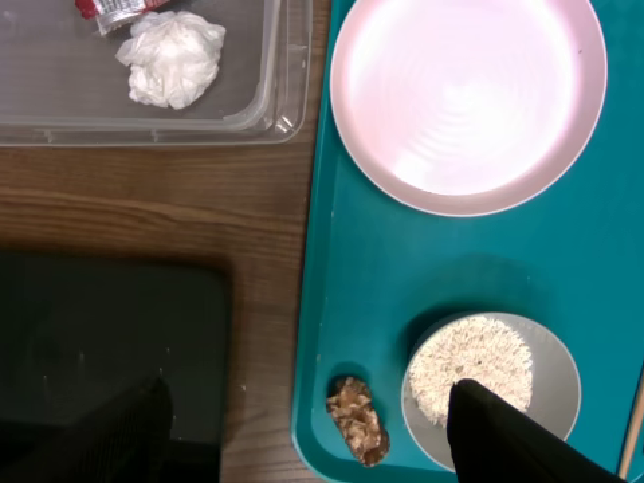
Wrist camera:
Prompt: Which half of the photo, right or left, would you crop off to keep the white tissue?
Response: right

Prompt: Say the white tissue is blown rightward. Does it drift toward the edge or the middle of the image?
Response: the middle

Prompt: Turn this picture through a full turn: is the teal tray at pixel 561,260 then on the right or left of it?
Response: right

